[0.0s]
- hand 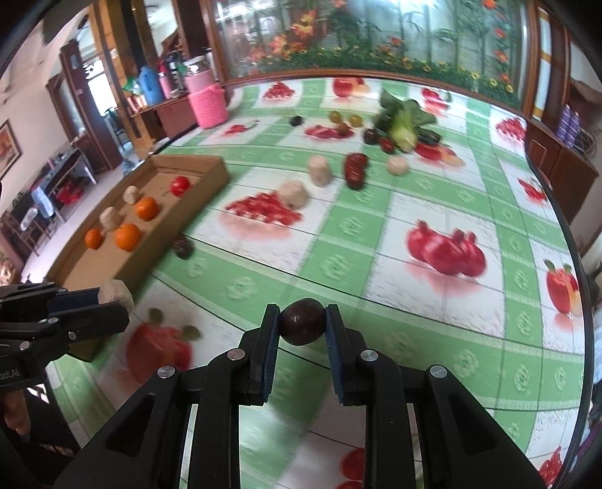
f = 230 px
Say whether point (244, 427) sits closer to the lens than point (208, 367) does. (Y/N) N
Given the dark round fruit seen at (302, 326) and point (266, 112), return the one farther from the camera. point (266, 112)
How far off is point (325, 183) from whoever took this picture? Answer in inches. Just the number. 10.0
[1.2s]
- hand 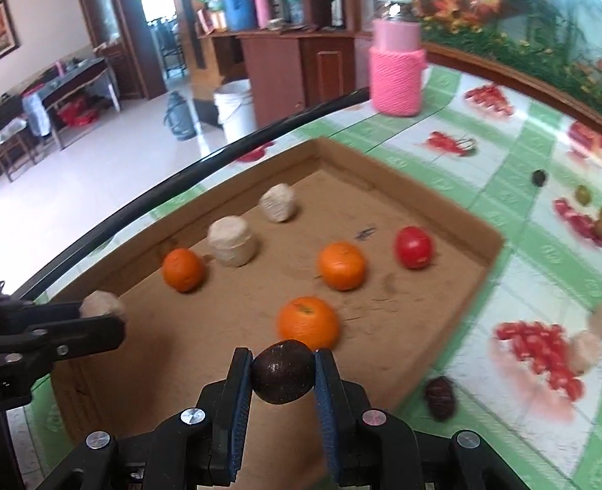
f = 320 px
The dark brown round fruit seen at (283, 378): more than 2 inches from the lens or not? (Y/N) Y
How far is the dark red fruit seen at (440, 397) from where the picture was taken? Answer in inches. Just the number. 5.9
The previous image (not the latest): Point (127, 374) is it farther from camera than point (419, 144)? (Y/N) N
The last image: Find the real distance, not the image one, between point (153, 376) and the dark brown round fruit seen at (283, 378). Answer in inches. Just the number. 4.8
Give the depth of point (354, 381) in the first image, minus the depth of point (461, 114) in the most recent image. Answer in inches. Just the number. -14.4
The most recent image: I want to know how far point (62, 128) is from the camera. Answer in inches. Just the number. 116.4
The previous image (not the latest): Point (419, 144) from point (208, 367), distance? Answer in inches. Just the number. 15.5
